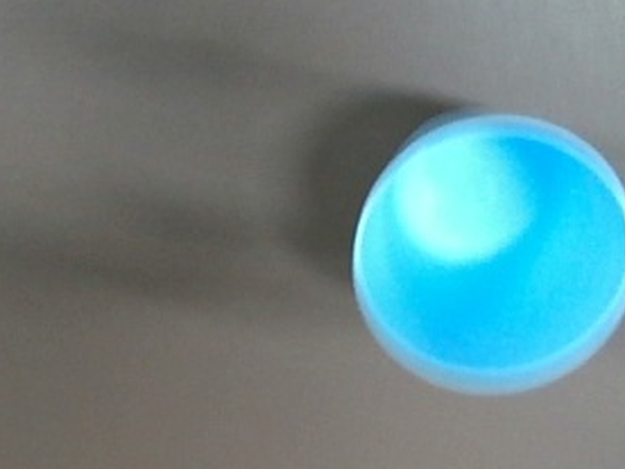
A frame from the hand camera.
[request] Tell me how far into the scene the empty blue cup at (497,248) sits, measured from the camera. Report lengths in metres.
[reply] It's about 0.329 m away.
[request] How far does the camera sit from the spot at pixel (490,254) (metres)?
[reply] Approximately 0.329 m.
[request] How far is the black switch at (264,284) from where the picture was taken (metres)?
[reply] I can't tell, because I don't see any black switch.
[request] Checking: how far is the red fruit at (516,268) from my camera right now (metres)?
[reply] I don't see a red fruit.
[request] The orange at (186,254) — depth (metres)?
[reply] I don't see any orange in this image.
